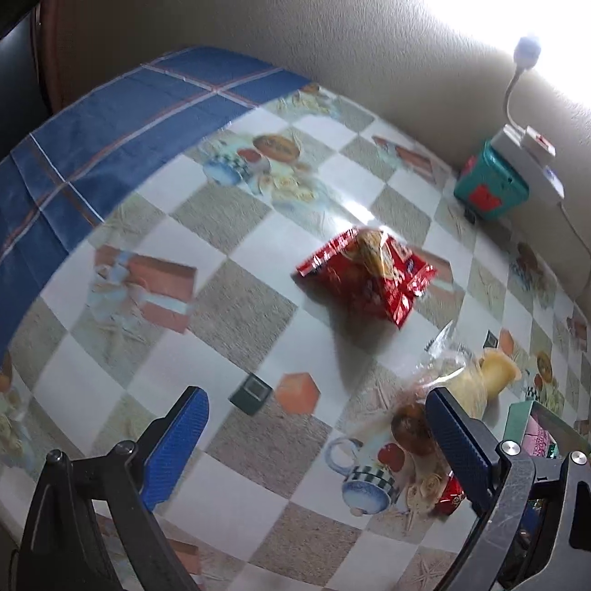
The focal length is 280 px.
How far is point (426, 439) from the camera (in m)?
0.20
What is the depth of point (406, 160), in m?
0.32
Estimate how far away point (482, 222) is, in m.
0.33
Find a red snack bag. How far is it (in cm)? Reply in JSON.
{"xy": [373, 272], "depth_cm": 19.2}
